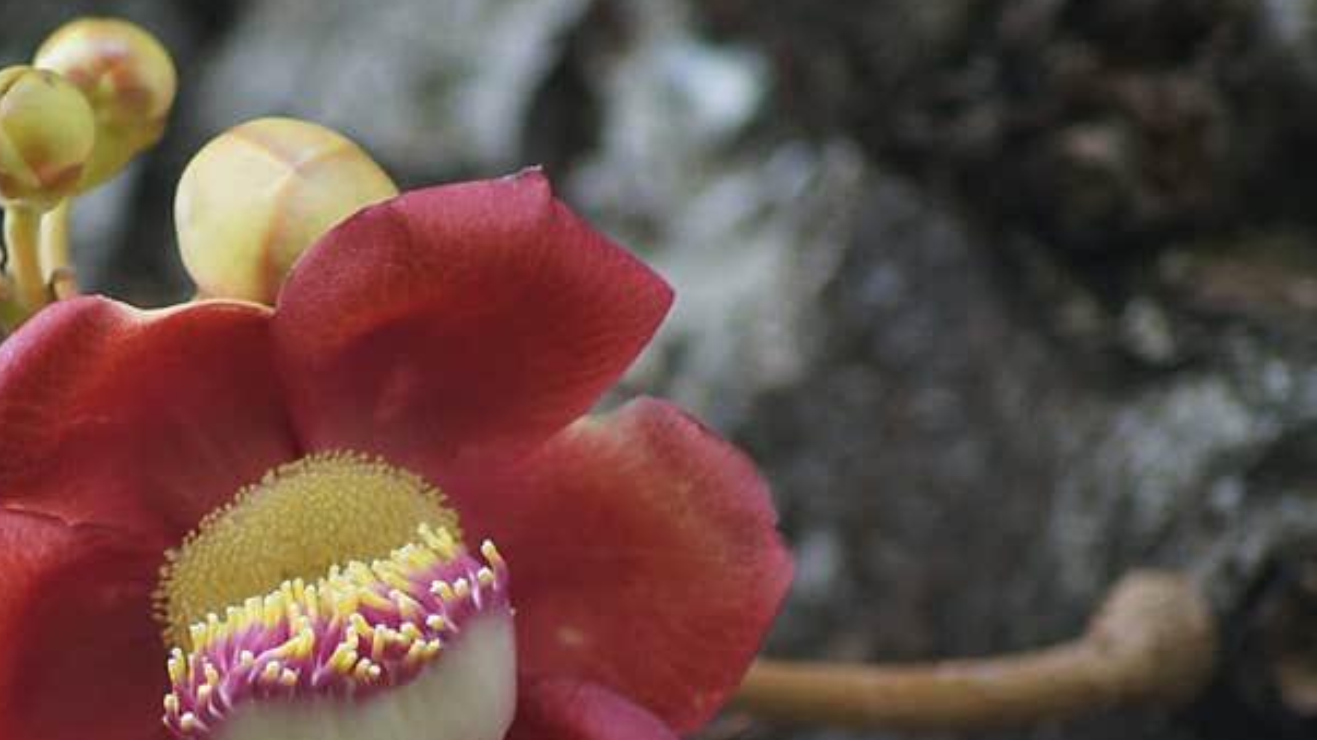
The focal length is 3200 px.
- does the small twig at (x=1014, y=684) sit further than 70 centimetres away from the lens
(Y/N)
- N
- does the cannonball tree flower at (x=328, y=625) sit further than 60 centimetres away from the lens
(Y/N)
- N
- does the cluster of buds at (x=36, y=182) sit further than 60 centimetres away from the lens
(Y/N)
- N
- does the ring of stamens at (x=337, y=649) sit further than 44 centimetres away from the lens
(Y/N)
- N
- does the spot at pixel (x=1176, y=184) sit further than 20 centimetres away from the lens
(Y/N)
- Y
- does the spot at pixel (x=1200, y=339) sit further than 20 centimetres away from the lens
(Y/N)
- Y
